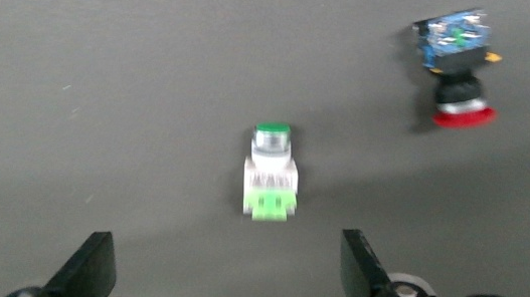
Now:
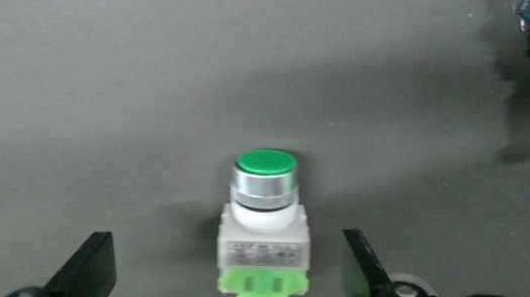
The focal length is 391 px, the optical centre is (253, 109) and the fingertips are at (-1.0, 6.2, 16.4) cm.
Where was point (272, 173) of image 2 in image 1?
[276, 133]
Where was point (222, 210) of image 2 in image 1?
[247, 157]
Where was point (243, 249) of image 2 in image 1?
[259, 179]
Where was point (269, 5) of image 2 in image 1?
[275, 37]
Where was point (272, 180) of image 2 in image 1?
[276, 138]
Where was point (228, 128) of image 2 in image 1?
[250, 109]
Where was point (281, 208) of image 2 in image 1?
[280, 154]
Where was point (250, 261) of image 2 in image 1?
[263, 186]
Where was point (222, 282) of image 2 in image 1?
[246, 201]
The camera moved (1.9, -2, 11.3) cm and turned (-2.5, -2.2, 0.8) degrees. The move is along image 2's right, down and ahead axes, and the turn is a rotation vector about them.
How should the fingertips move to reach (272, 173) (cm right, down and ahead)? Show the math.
In image 1: (276, 133)
Lens distortion: small
Without the rotation = (276, 133) rotated by (2.5, 2.2, -0.8) degrees = (291, 116)
Shift in y = 116 − 173 = -57 px
Pixels from centre = 116 − 109 = 7 px
Depth = (focal length × move down − pixels from centre × move ahead) / shift = (391 × (-2) − 7 × 11.3) / (-57) = (-782 − 79.1) / (-57) = -861.1 / (-57) = 15.1 cm
Right of the camera = (x − centre x) × depth / focal length = (272 − 253) × 15.1 / 391 = 0.7 cm
Down from the camera = (y − centre y) × depth / focal length = (173 − 109) × 15.1 / 391 = 2.5 cm
From the fingertips = (right, down, depth) − fingertips = (0.7, 2.5, 15.1) − (-1.0, 6.2, 16.4) = (1.7, -3.7, -1.3) cm
Between the fingers? no
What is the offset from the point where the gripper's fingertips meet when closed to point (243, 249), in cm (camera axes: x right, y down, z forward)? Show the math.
In image 1: (259, 179)
Lens distortion: small
Without the rotation = (259, 179) rotated by (2.5, 2.2, -0.8) degrees = (275, 161)
Shift in y = 161 − 249 = -88 px
Pixels from centre = 161 − 109 = 52 px
Depth = (focal length × move down − pixels from centre × move ahead) / shift = (391 × (-2) − 52 × 11.3) / (-88) = (-782 − 587.6) / (-88) = -1369.6 / (-88) = 15.6 cm
Right of the camera = (x − centre x) × depth / focal length = (243 − 253) × 15.6 / 391 = -0.4 cm
Down from the camera = (y − centre y) × depth / focal length = (249 − 109) × 15.6 / 391 = 5.6 cm
From the fingertips = (right, down, depth) − fingertips = (-0.4, 5.6, 15.6) − (-1.0, 6.2, 16.4) = (0.6, -0.6, -0.8) cm
Between the fingers? yes
